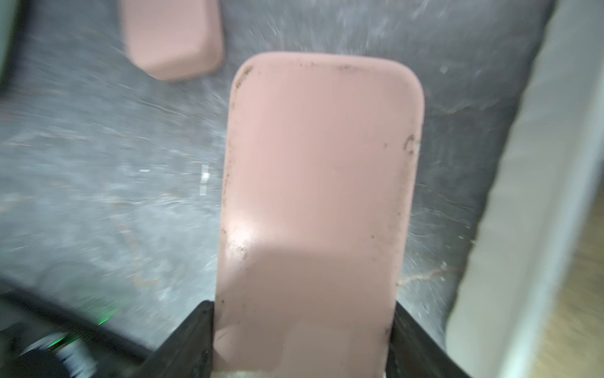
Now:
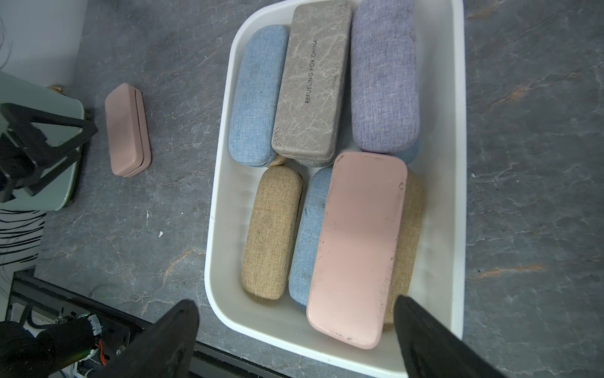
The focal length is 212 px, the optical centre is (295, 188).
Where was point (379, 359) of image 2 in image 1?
out of view
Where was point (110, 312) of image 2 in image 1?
[109, 336]
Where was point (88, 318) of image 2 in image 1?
[62, 353]
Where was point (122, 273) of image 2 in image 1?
[138, 273]
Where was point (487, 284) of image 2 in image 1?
out of view
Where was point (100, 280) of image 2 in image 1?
[81, 274]
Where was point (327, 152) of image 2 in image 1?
out of view
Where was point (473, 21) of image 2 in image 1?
out of view
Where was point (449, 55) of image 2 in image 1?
out of view
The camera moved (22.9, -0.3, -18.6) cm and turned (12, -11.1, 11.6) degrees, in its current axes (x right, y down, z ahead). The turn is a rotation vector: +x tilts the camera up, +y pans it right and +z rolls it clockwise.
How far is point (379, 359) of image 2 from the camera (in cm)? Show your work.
Same point in image 1: out of view, so can't triangulate
Depth: about 18.6 cm
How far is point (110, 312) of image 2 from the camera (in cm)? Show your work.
Same point in image 1: (109, 336)
Lens distortion: small, but non-square pixels can throw off triangulation
Depth: about 38.2 cm
